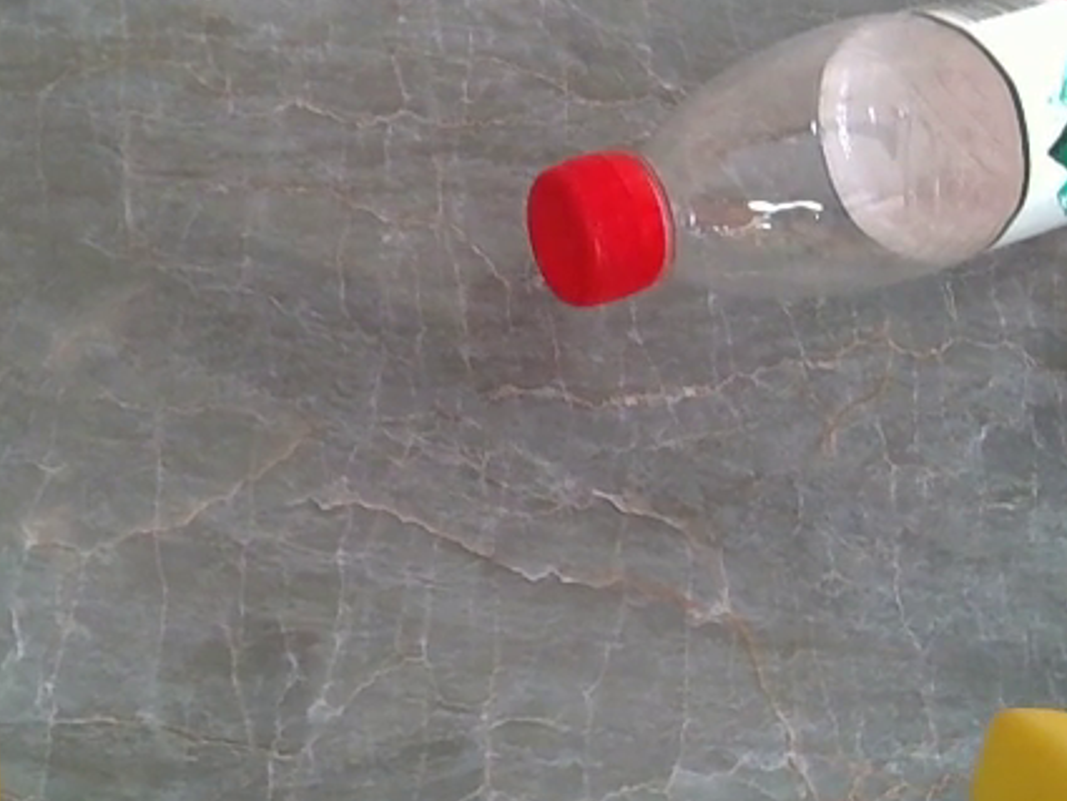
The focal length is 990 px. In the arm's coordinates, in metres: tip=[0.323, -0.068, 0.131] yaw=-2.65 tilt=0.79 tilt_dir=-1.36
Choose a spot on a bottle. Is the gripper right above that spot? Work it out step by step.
Bottle: pixel (874, 149)
Going straight down, the gripper lands at: (334, 725)
Offset right in the picture ≈ 0.106 m
Offset up in the picture ≈ 0.118 m
Picture right, in the arm's axes = (cos(yaw), sin(yaw)) = (cos(-2.65), sin(-2.65)) = (-0.882, -0.472)
Picture up, in the arm's axes = (-sin(yaw), cos(yaw)) = (0.472, -0.882)
Move = offset right × picture right + offset up × picture up = 0.106 × (-0.882, -0.472) + 0.118 × (0.472, -0.882) = (-0.038, -0.154) m
New position = tip + move = (0.323, -0.068) + (-0.038, -0.154) = (0.285, -0.222) m
Distance to move = √((-0.038)² + (-0.154)²) = 0.159 m
Lined up (within 0.02 m)? 0.159 ≥ 0.02, so no
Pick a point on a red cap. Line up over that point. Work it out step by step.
Red cap: pixel (596, 209)
Going straight down, the gripper lands at: (334, 725)
Offset right in the picture ≈ 0.044 m
Offset up in the picture ≈ 0.100 m
Picture right, in the arm's axes = (cos(yaw), sin(yaw)) = (cos(-2.65), sin(-2.65)) = (-0.882, -0.472)
Picture up, in the arm's axes = (-sin(yaw), cos(yaw)) = (0.472, -0.882)
Move = offset right × picture right + offset up × picture up = 0.044 × (-0.882, -0.472) + 0.100 × (0.472, -0.882) = (0.008, -0.109) m
New position = tip + move = (0.323, -0.068) + (0.008, -0.109) = (0.331, -0.177) m
Distance to move = √(0.008² + (-0.109)²) = 0.109 m
Lined up before the move (within 0.02 m)? 0.109 ≥ 0.02, so no
